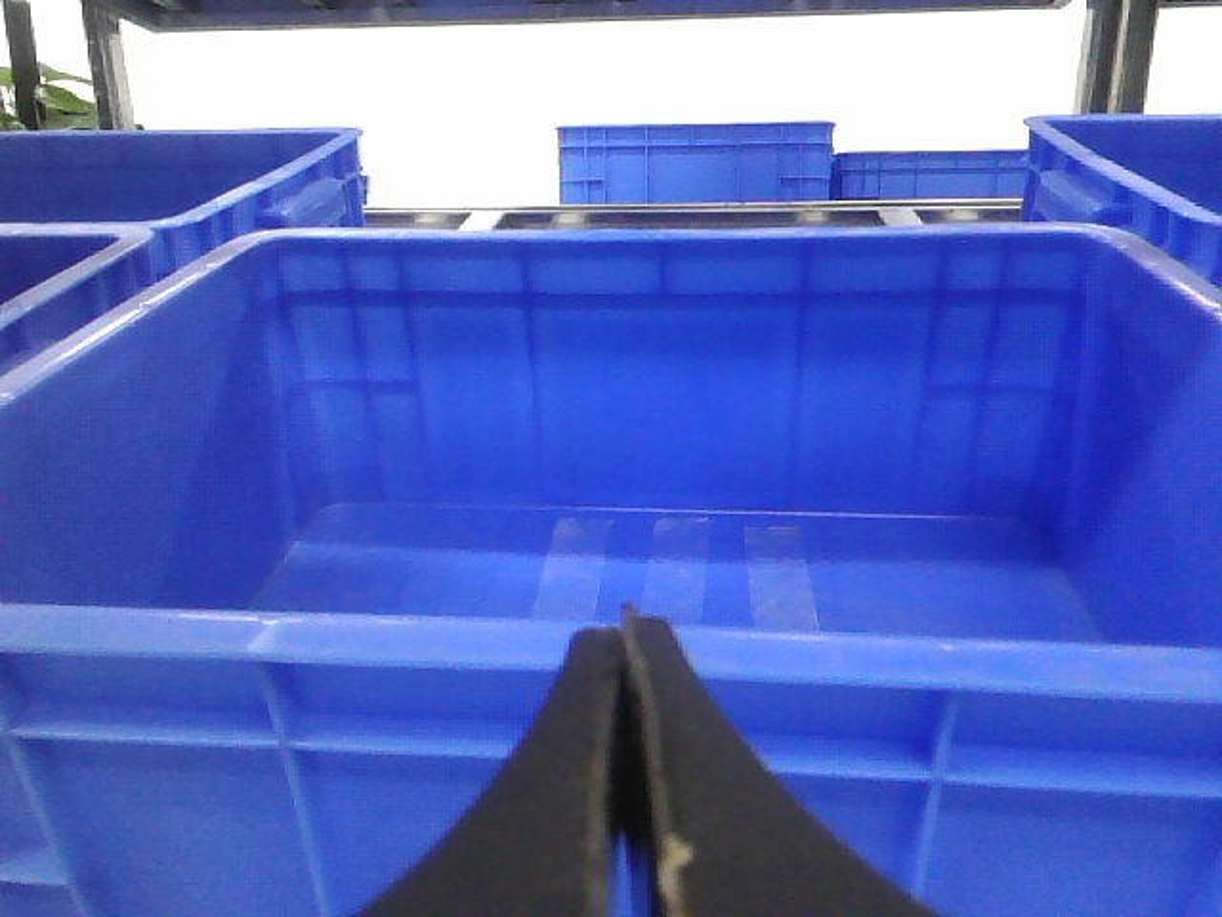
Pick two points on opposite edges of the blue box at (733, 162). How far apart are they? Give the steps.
Actual span ≈ 42.1 cm
Opposite edges: (561, 166), (832, 161)
Span in the image = sqrt((832 - 561)^2 + (166 - 161)^2) = 271 px
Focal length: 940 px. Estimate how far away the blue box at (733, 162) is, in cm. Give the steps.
Distance from the camera = focal length * actual span / span in the image = 940 * 42.1 / 271 = 146.0 cm
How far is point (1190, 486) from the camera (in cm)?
35.5
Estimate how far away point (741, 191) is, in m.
1.476
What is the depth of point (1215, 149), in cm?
72.4
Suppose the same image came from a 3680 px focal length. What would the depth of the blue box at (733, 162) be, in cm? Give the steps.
Distance from the camera = focal length * actual span / span in the image = 3680 * 42.1 / 271 = 571.7 cm
